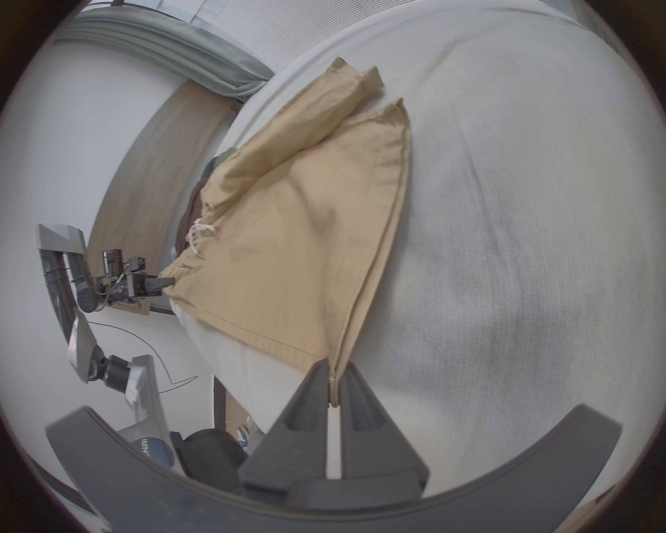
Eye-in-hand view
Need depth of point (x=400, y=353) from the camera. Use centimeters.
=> about 9.6 cm
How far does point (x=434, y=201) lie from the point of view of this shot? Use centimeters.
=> about 10.3 cm
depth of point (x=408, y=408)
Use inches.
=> about 3.3 in
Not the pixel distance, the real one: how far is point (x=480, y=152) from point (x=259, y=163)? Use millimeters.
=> about 269 mm
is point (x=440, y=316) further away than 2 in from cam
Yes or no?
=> yes
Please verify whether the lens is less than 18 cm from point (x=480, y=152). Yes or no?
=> yes
